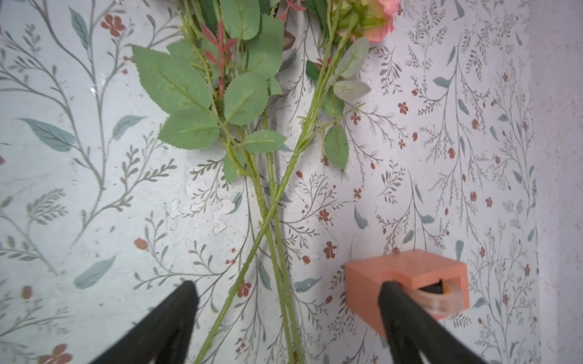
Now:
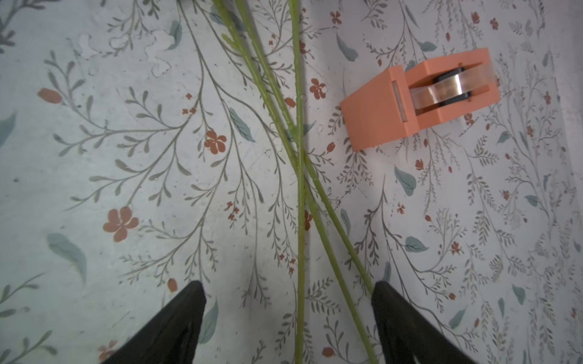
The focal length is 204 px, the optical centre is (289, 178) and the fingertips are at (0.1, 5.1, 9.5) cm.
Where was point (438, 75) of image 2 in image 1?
[421, 287]
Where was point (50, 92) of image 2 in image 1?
[142, 241]
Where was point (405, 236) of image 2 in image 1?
out of view
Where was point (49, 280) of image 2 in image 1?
out of view
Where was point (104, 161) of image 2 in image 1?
[162, 295]
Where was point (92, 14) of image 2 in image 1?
[185, 185]
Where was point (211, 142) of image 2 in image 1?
[239, 288]
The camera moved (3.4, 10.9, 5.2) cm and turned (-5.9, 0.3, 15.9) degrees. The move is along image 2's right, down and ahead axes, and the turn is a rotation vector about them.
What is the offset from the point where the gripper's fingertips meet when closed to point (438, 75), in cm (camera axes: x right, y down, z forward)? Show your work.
In image 1: (421, 287)
Lens distortion: small, but non-square pixels can throw off triangulation
Depth by eye: about 15.3 cm
Right of the camera: about 11.2 cm
Down from the camera: about -7.3 cm
Offset = (right, down, depth) - fingertips = (11.2, -7.3, 15.3) - (0.1, 5.1, 9.5) = (11.1, -12.4, 5.8) cm
If I closed now, would that point be between the fingertips? no
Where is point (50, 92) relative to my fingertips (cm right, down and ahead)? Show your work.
In image 1: (142, 241)
Lens distortion: small
With the camera's turn undone = (142, 241) rotated by (5.9, -0.3, -15.9) degrees = (165, 255)
Shift in y = 255 - 92 = 163 px
Pixels from centre = 255 - 178 = 77 px
Depth = (focal length * move down - pixels from centre * move ahead) / shift = (204 * 10.9 - 77 * 5.2) / 163 = (2223.6 - 400.4) / 163 = 1823.2 / 163 = 11.2 cm
Right of the camera: about -13.2 cm
Down from the camera: about -4.4 cm
Offset = (right, down, depth) - fingertips = (-13.2, -4.4, 11.2) - (0.1, 5.1, 9.5) = (-13.3, -9.5, 1.7) cm
If I closed now, would that point be between the fingertips? no
